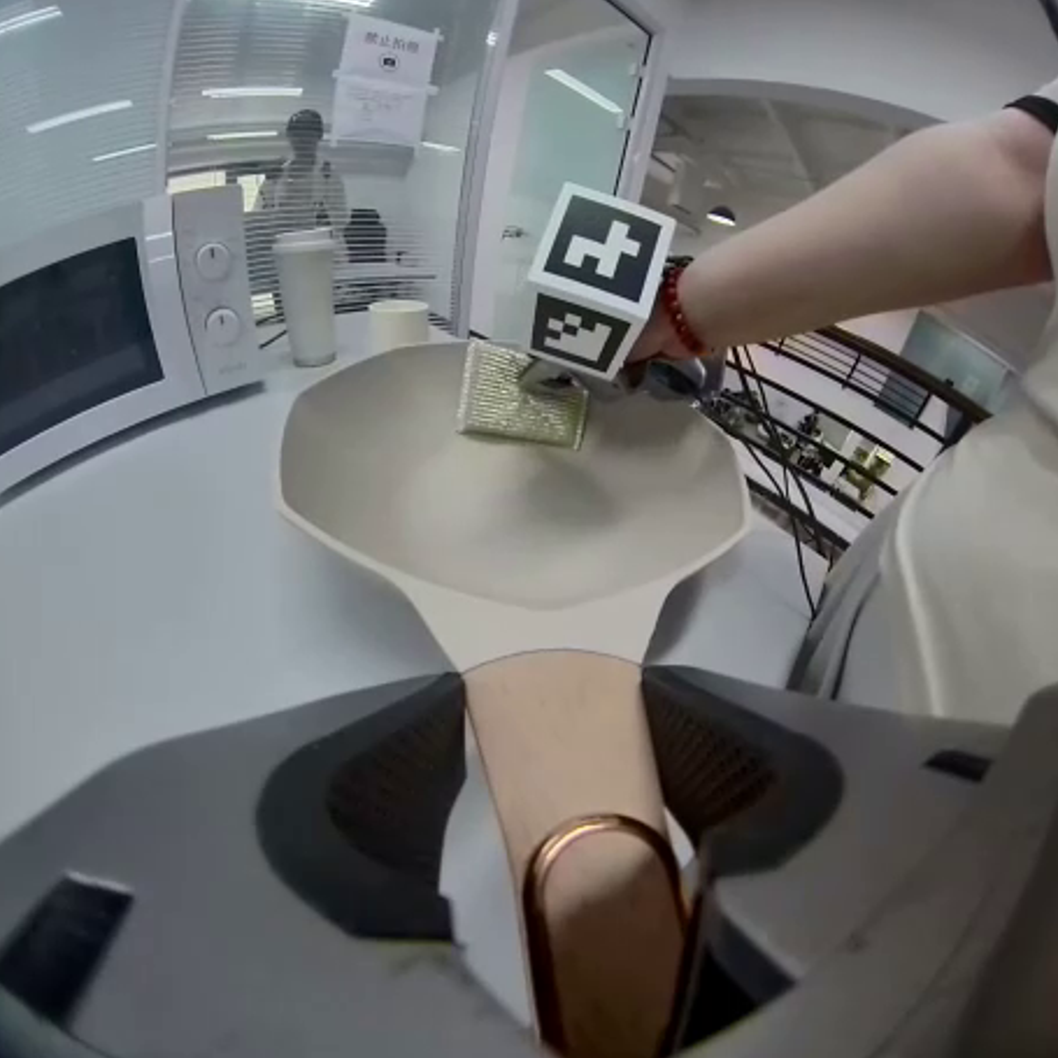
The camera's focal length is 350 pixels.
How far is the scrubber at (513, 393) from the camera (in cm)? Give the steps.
Actual span: about 12.6 cm
Edges: (463, 385), (587, 405)
Apparent span = sqrt((587 - 463)^2 + (405 - 385)^2) = 126 px
Depth = focal length * actual span / apparent span = 350 * 12.6 / 126 = 35.0 cm
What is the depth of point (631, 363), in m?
0.245
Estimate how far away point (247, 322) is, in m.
0.318
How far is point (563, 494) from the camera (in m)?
0.311
